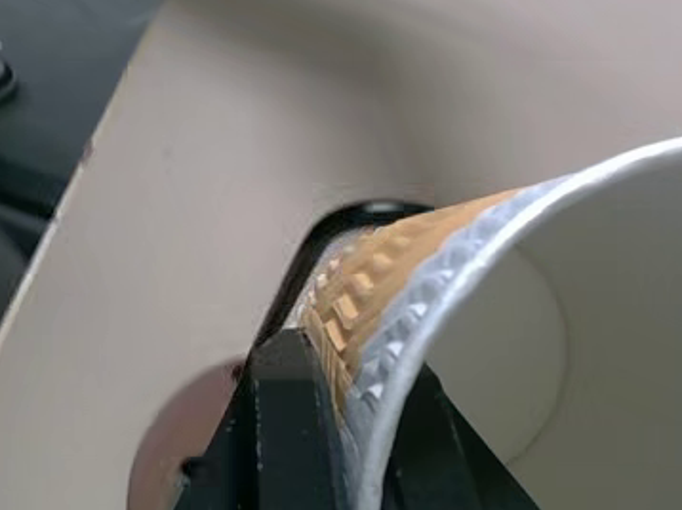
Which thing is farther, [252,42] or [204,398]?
[252,42]

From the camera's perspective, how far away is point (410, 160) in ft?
1.127

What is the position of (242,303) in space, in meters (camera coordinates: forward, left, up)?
(0.288, 0.038, -0.019)

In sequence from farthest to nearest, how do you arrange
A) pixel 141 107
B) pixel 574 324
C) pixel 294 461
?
pixel 141 107 > pixel 574 324 > pixel 294 461

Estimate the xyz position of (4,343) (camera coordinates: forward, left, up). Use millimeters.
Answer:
(255, 120, -32)

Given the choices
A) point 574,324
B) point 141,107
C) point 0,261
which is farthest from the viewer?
point 0,261

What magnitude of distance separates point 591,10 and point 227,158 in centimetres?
23.6

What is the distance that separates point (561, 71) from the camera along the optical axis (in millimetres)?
401

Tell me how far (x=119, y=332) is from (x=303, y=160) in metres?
0.112

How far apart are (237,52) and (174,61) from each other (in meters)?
0.030

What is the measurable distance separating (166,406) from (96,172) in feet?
0.343

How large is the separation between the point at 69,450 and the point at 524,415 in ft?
0.537

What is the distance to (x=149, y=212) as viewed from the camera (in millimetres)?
297

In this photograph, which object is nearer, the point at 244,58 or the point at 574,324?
the point at 574,324

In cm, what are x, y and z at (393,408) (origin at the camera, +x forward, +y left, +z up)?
(6.5, -0.4, -1.3)

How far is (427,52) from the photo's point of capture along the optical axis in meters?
0.382

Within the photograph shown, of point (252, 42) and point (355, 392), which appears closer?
point (355, 392)

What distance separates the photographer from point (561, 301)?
0.446 ft

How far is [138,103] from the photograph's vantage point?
32.2cm

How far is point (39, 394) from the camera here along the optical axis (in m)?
0.249

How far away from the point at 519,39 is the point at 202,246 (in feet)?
0.694

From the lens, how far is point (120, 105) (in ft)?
1.047

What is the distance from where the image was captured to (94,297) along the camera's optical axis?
0.893 feet
